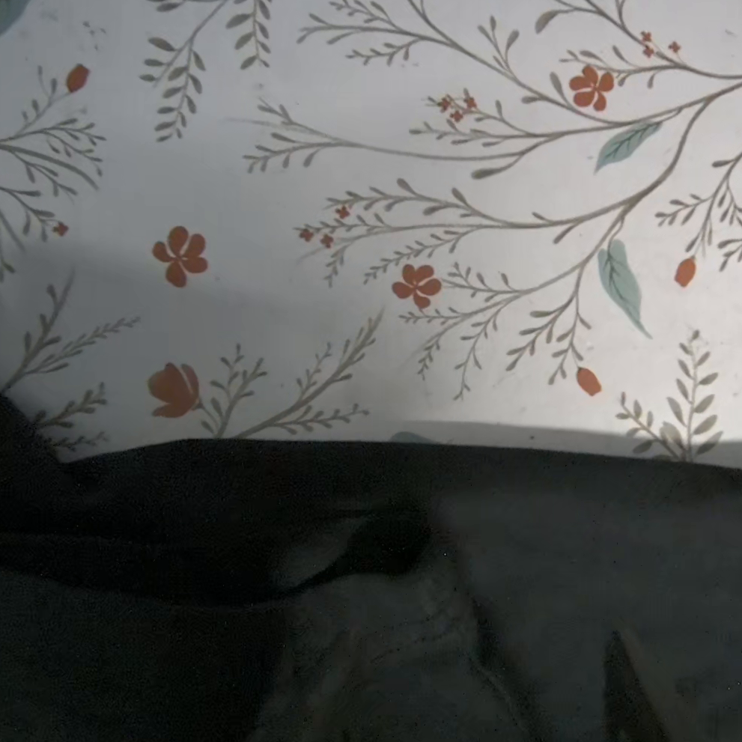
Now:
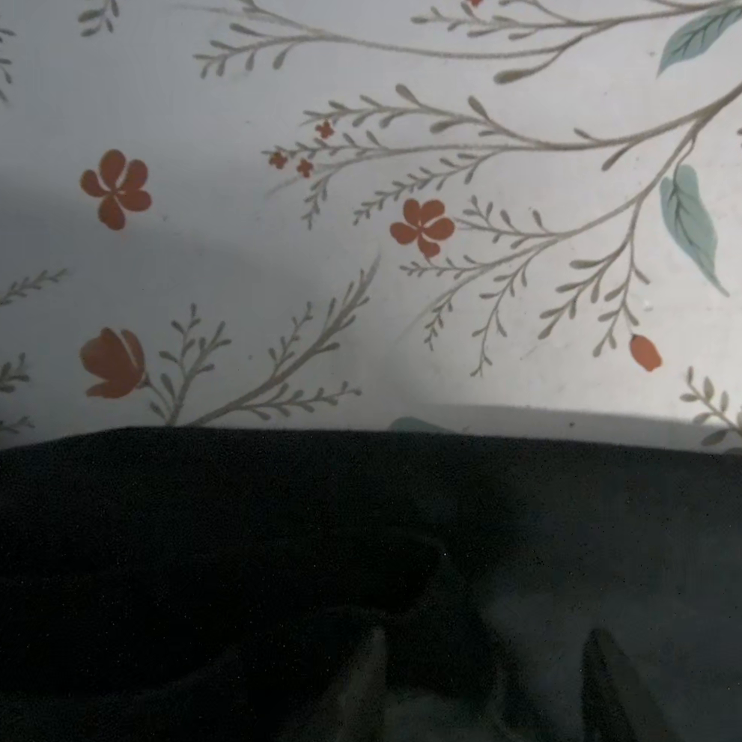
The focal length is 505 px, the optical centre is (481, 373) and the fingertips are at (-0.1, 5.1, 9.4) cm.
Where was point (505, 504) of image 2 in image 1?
[480, 497]
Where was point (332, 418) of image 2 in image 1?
[345, 433]
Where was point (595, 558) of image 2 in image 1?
[549, 538]
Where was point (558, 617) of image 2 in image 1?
[523, 586]
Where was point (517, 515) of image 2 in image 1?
[489, 505]
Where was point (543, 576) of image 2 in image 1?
[509, 553]
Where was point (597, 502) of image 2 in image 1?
[551, 495]
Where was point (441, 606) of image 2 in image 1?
[432, 576]
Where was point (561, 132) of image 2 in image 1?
[523, 215]
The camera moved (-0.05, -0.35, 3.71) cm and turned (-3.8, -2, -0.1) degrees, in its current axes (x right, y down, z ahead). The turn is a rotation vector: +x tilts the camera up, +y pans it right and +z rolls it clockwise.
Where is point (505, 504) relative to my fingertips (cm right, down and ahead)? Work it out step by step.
In image 1: (480, 497)
Lens distortion: small
Without the rotation = (480, 497) rotated by (3.8, 2, 0.1) degrees = (497, 462)
Shift in y = 462 - 504 = -42 px
Pixels from centre = 462 - 373 = 89 px
Depth = (focal length × move down - pixels from centre × move ahead) / shift = (505 × (-0.35) - 89 × 3.71) / (-42) = (-176.75 - 330.19) / (-42) = -506.94 / (-42) = 12.1 cm
Right of the camera ≈ 0.6 cm
Down from the camera ≈ 2.9 cm
Offset = (right, down, depth) - fingertips = (0.6, 2.9, 12.1) - (-0.1, 5.1, 9.4) = (0.7, -2.2, 2.7) cm
Between the fingers? no
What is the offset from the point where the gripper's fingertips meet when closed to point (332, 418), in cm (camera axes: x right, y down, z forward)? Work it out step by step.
In image 1: (345, 433)
Lens distortion: small
Without the rotation = (345, 433) rotated by (3.8, 2, 0.1) degrees = (364, 399)
Shift in x = 364 - 332 = 32 px
Pixels from centre = 364 - 481 = -117 px
Depth = (focal length × move right - pixels from centre × move ahead) / shift = (505 × (-0.05) - (-117) × 3.71) / 32 = (-25.25 - (-434.07)) / 32 = 408.82 / 32 = 12.8 cm
Right of the camera = (x - centre x) × depth / focal length = (332 - 481) × 12.8 / 505 = -3.8 cm
Down from the camera = (y - centre y) × depth / focal length = (418 - 373) × 12.8 / 505 = 1.1 cm
Offset = (right, down, depth) - fingertips = (-3.8, 1.1, 12.8) - (-0.1, 5.1, 9.4) = (-3.7, -4.0, 3.4) cm
Between the fingers? no
